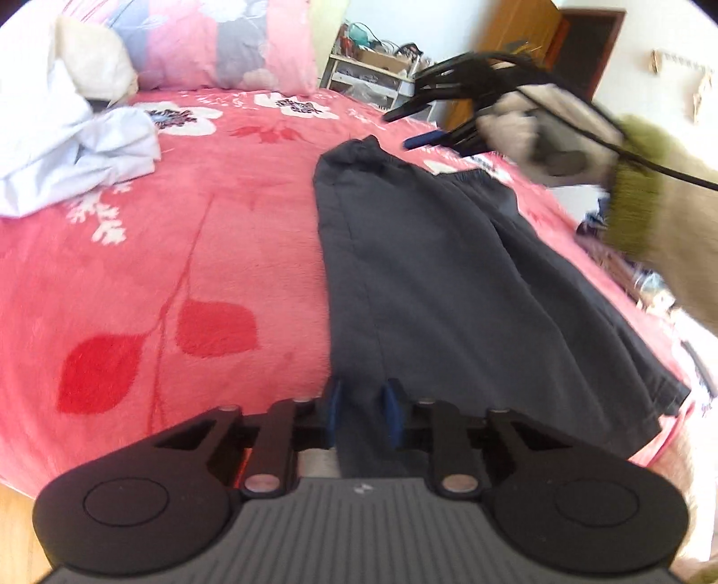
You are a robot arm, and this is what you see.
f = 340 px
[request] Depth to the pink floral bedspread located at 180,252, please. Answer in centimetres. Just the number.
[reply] 19.4
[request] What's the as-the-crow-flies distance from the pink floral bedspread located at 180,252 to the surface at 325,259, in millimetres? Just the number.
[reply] 102
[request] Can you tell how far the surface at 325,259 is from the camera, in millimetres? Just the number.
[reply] 234
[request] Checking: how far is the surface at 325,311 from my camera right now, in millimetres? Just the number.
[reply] 196
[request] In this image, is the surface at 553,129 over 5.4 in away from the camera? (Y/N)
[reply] Y
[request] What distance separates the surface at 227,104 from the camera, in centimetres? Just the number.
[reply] 56.2
